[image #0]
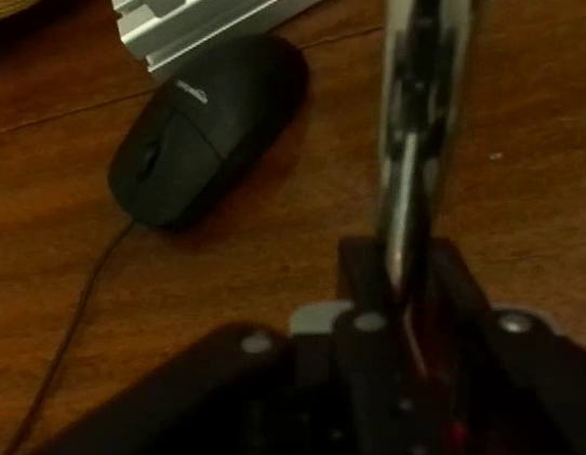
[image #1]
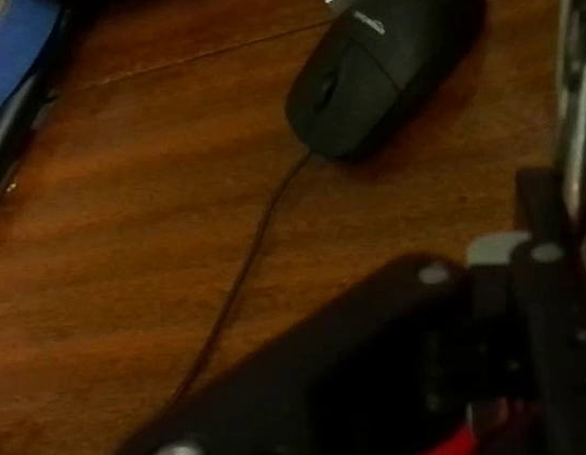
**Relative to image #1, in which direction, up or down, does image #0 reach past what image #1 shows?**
up

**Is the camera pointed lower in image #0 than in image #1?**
no

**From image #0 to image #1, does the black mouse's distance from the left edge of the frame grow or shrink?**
grow

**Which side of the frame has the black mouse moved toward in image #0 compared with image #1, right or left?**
left

